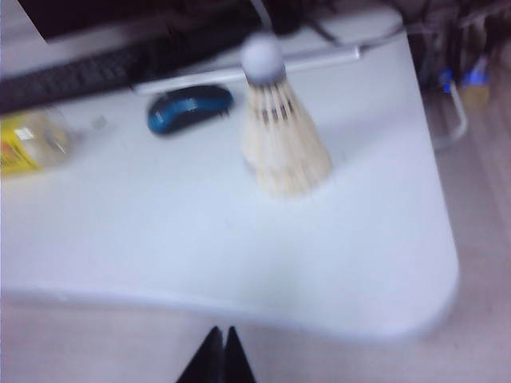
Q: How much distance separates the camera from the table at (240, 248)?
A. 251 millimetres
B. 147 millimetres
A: A. 251 millimetres
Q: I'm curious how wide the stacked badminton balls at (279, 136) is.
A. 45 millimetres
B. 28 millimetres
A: A. 45 millimetres
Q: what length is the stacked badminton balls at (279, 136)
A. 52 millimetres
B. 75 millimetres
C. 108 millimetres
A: C. 108 millimetres
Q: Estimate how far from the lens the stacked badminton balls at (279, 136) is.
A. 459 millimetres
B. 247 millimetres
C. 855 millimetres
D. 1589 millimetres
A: B. 247 millimetres
